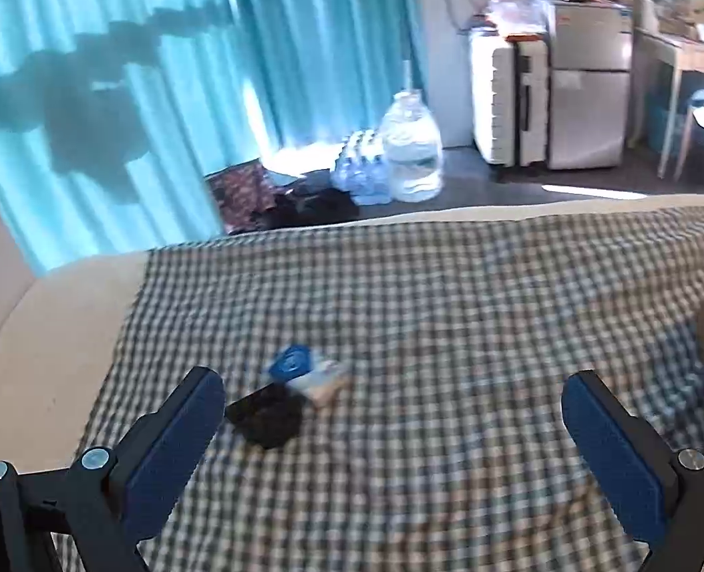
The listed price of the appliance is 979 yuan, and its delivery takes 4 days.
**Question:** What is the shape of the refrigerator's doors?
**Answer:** Rectangular

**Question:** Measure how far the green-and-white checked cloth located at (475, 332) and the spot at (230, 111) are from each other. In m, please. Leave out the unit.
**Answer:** 1.81

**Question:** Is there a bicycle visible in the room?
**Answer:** No, there is no bicycle visible in the room.

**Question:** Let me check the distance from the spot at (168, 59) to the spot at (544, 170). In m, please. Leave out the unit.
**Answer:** 1.72

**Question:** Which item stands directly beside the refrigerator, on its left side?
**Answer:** A white suitcase stands directly to the left of the refrigerator.

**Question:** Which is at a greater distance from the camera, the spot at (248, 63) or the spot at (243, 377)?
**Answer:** spot at (248, 63)

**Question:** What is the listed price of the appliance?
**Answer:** 979 yuan

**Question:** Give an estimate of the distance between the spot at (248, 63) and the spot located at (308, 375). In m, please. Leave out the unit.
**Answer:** 1.96

